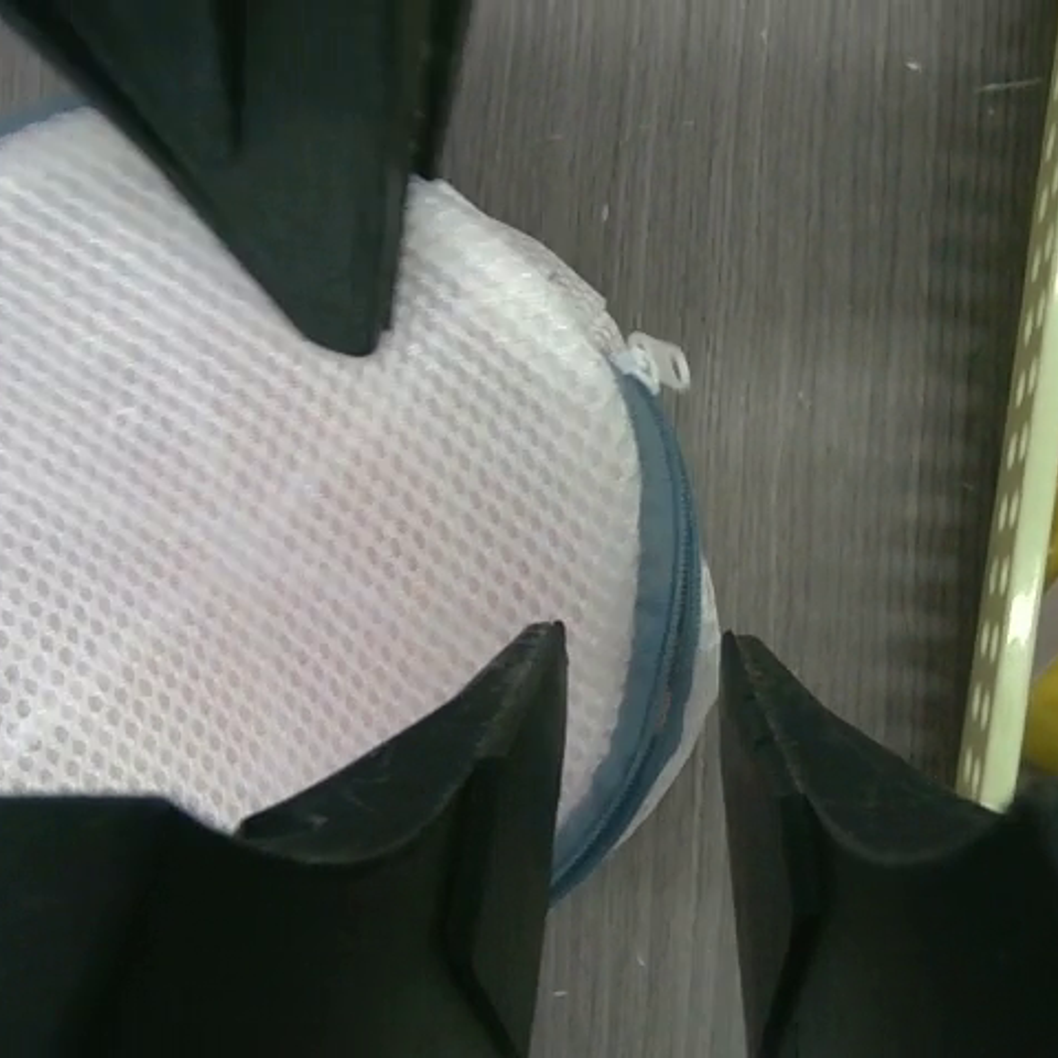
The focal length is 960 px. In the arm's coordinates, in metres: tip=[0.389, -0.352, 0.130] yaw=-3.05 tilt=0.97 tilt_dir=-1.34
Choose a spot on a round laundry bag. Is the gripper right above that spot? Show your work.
Round laundry bag: pixel (144, 541)
Where the gripper would land: (638, 648)
Gap right in the picture ≈ -0.085 m
Gap up in the picture ≈ 0.018 m
Picture right, in the arm's axes = (cos(yaw), sin(yaw)) = (cos(-3.05), sin(-3.05)) = (-0.996, -0.091)
Picture up, in the arm's axes = (-sin(yaw), cos(yaw)) = (0.091, -0.996)
Move = gap right * picture right + gap up * picture up = -0.085 * (-0.996, -0.091) + 0.018 * (0.091, -0.996) = (0.086, -0.010) m
Target = tip + move = (0.389, -0.352) + (0.086, -0.010) = (0.475, -0.362) m
Distance to move = sqrt(0.086^2 + (-0.010)^2) = 0.087 m
Lined up (within 0.02 m)? 0.087 >= 0.02, so no
